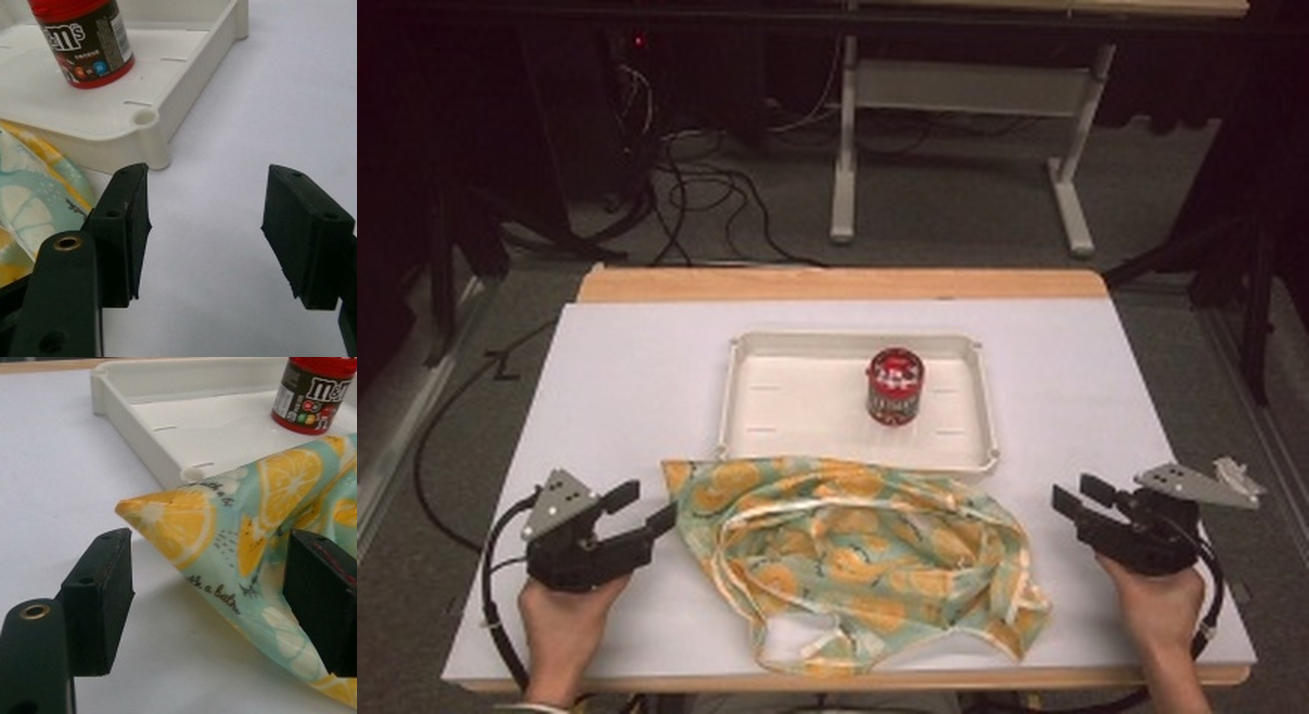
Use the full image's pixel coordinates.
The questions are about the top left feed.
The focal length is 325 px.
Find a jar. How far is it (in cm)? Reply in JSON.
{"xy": [82, 37], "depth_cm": 24.3}
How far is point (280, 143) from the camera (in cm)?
19.9
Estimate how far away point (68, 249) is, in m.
0.07
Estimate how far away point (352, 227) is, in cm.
7.1
